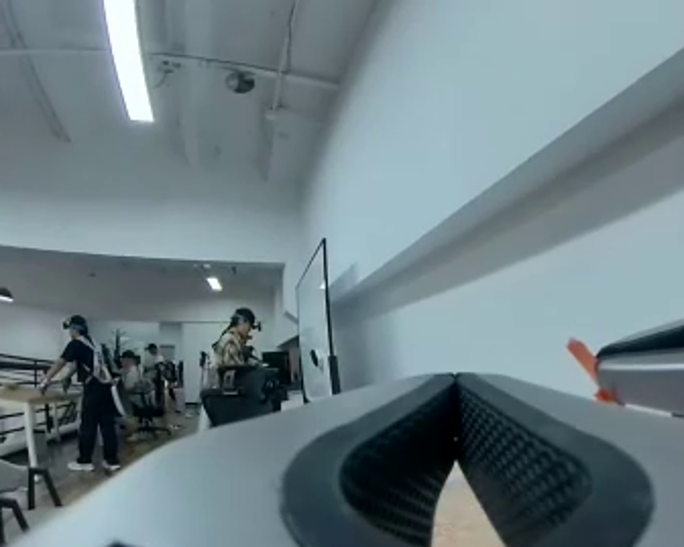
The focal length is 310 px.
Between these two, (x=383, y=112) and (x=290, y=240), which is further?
(x=290, y=240)

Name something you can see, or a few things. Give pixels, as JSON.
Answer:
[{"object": "shrimp", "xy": [583, 367]}]

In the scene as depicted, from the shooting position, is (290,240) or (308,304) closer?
(308,304)

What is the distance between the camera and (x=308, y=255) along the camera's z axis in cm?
292.5

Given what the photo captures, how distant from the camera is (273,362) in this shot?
4.603 meters

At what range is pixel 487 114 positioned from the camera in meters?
0.611

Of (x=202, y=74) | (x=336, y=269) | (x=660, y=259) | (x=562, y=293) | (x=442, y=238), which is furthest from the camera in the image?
(x=202, y=74)

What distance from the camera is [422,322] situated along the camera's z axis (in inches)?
50.16

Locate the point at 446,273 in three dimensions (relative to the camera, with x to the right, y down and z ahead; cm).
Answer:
(37.3, 0.7, 107.3)

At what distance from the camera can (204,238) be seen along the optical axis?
3.307m

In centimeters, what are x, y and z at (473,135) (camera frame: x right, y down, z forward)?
(31.7, -35.0, 67.0)

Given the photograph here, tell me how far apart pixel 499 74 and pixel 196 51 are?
7.647 ft

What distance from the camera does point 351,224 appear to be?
1.682 metres

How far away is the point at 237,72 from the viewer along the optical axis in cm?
188.9

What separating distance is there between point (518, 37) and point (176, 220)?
3.513m

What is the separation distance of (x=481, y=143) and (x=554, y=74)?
0.248 m

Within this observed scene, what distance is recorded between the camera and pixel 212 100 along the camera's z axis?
2.499 m

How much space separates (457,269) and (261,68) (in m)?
1.955
